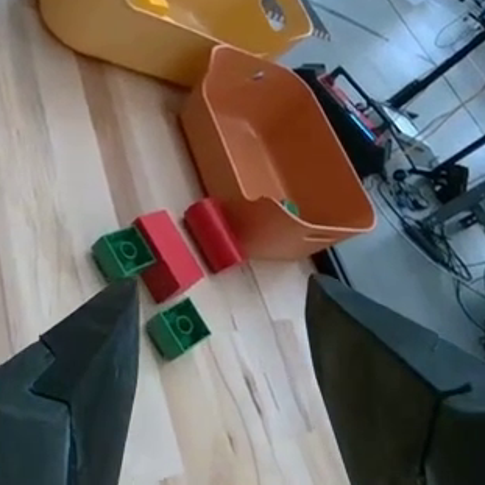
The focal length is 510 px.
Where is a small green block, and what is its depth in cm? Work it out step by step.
Location: (175, 328)
Edge pixels: (155, 342), (200, 315)
Apparent size = √((200 - 155)² + (342 - 315)²) = 52 px
Real size ≈ 3.8 cm
Distance = focal length × real size / apparent size = 510 × 3.8 / 52 = 37.3 cm
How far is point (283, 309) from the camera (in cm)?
45.6
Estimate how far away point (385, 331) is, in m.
0.076
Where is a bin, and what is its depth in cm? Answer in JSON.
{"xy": [269, 155], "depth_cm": 57.1}
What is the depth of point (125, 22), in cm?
44.9
